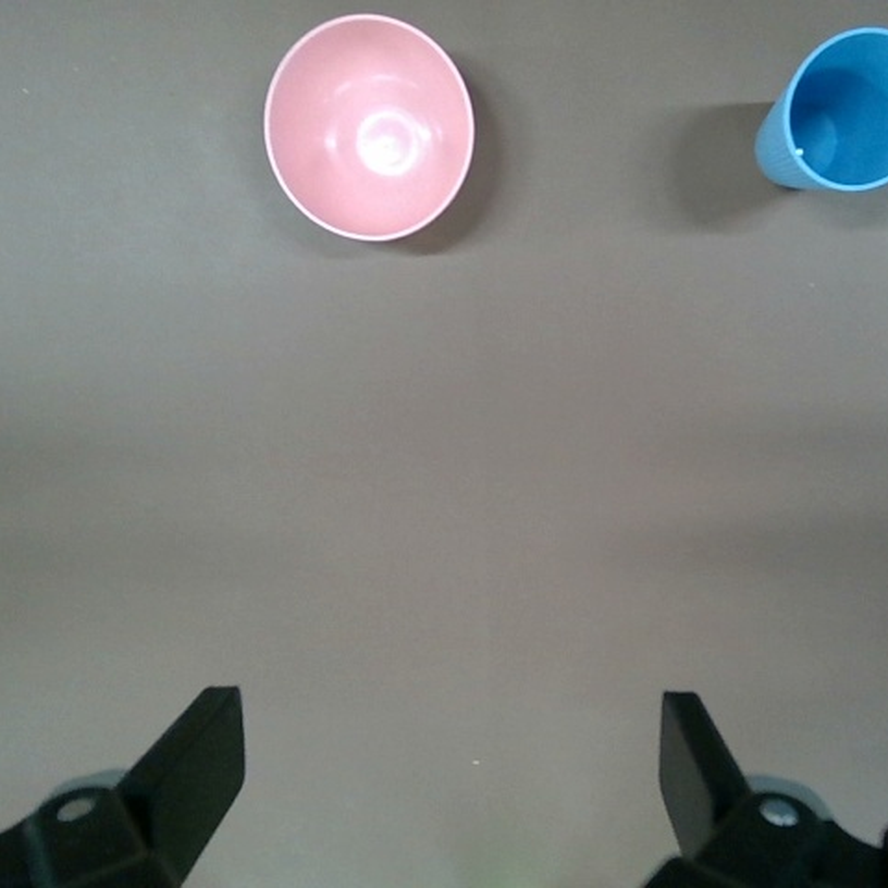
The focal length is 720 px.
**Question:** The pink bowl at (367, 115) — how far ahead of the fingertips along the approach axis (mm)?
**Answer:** 364 mm

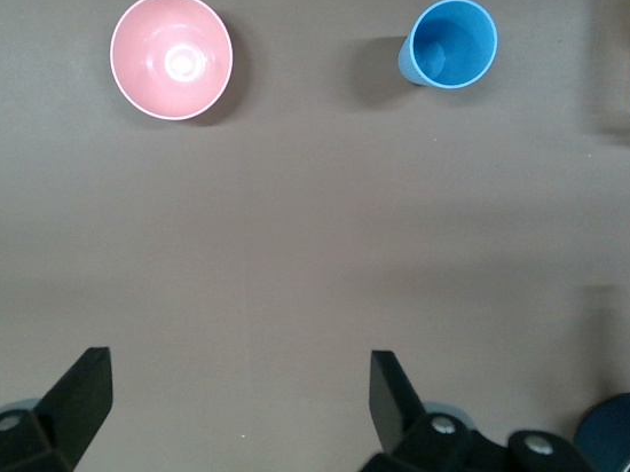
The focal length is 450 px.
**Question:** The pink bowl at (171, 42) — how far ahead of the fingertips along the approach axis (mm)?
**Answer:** 387 mm

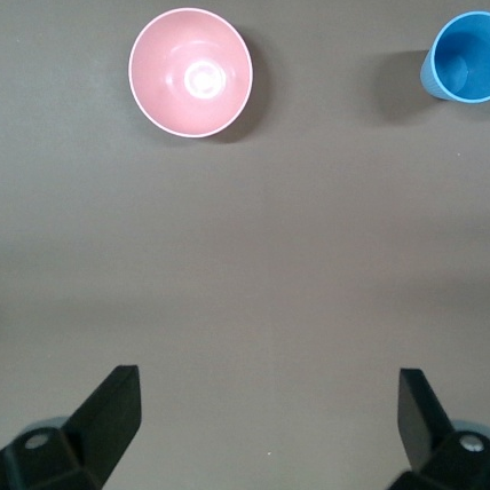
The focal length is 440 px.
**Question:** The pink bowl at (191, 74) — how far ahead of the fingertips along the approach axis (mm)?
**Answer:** 384 mm

